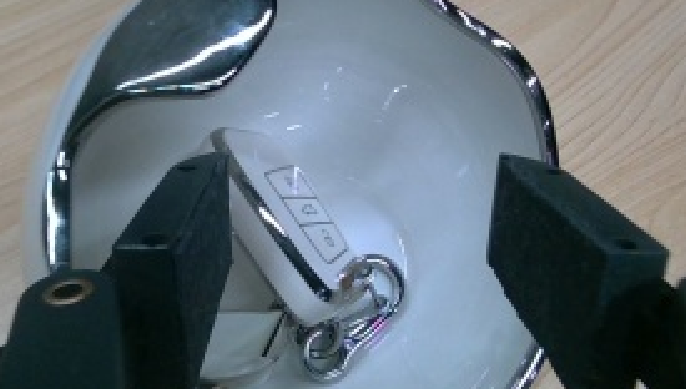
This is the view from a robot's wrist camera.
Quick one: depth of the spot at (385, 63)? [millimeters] I'd say 161 millimeters.
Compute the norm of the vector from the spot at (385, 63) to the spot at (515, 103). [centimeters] Around 3.9 centimeters, point to point.
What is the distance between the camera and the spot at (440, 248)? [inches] Its depth is about 6.9 inches.
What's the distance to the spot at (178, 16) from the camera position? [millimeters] Maybe 102 millimeters.
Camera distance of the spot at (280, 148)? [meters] About 0.165 meters from the camera.
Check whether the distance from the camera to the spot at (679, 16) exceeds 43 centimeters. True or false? false
